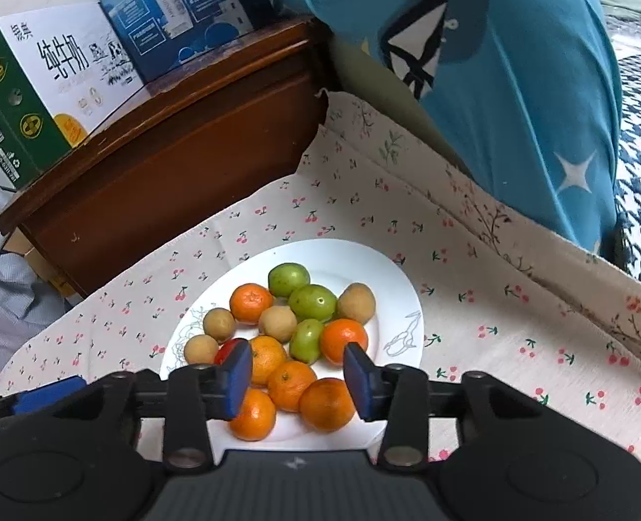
Relative to the camera, is the firm oranges at x=327, y=403 nearer than the plate at x=398, y=288? True or false? True.
How far from the camera would you say the spot at x=41, y=318 is? Reply in plain English. Depth: 57.4 cm.
How far back from the lens is the spot at x=580, y=333? Reply in plain English. The camera is 17.4 cm from the spot at x=580, y=333.
How far from the camera would you say the spot at x=365, y=373 is? Reply in plain English. I'd say 10.1 cm.
I'd like the distance from the camera to the spot at x=534, y=279. Reply in plain English. It's 19.4 cm away.
Depth of the spot at x=512, y=140 from the viewer? Reply in plain English. Approximately 15.2 cm.
What distance is the spot at x=406, y=47 from the camera at? Reply in plain English. Around 19.9 cm.
Can you tell how far the spot at x=501, y=37 is from the camera? Reply in plain English. 12.1 cm or so.
